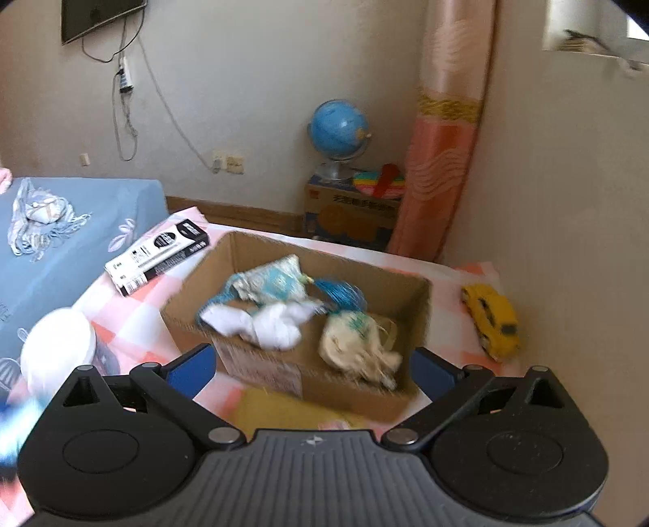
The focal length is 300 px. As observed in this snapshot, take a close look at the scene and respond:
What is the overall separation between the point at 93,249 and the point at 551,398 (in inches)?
34.07

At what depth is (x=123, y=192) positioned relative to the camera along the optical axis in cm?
72.1

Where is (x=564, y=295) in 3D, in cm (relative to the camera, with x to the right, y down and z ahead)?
(25.9, 1.8, 23.3)

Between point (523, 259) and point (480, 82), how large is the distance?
1.551 ft

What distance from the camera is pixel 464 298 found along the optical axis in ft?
1.181

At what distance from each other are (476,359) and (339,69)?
3.424 ft

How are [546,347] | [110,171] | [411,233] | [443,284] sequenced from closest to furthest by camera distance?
[546,347] → [443,284] → [411,233] → [110,171]

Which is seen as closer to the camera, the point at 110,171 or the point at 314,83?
the point at 314,83

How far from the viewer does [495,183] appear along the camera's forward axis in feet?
1.571

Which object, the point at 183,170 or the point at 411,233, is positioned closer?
the point at 411,233

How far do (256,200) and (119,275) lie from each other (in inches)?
42.75

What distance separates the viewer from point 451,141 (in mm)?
626

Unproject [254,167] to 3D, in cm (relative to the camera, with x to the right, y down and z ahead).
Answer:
(-26.4, -48.9, 126.0)

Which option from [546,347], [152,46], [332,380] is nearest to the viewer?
[332,380]

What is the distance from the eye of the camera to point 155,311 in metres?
0.335

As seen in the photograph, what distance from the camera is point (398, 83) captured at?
885 millimetres

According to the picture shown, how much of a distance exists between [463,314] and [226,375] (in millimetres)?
290

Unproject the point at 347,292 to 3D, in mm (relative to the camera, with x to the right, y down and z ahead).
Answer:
(33, 15, 300)

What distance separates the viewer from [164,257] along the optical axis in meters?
0.379

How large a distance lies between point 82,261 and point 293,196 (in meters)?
0.921

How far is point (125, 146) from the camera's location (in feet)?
4.298

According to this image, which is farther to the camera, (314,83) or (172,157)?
(172,157)

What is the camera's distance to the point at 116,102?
3.713 ft
